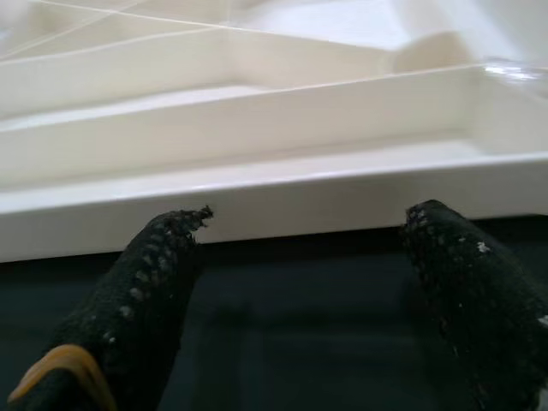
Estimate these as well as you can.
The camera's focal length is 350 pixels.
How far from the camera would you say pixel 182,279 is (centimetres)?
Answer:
approx. 7.9 cm
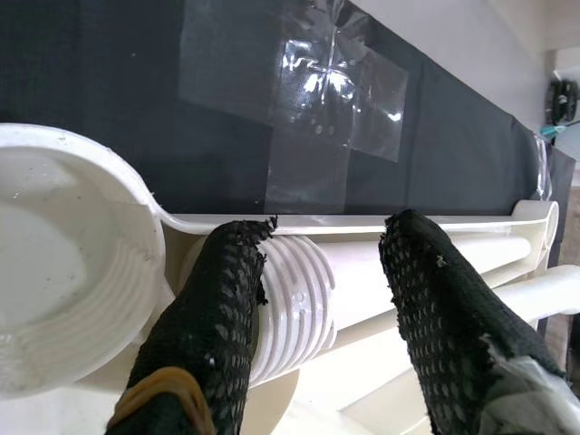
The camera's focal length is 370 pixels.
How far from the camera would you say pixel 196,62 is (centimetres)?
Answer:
approx. 14.8 cm
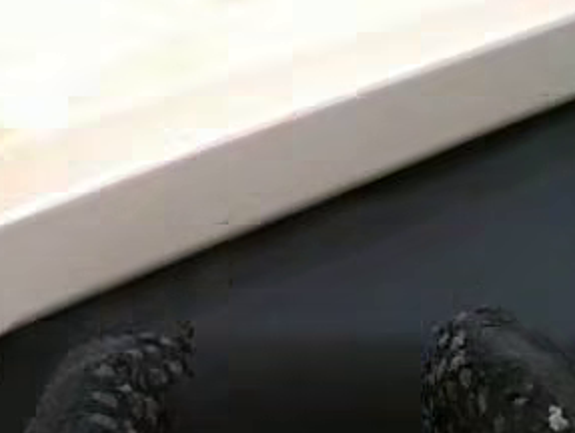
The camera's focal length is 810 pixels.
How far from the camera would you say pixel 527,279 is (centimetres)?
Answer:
approx. 20.5 cm
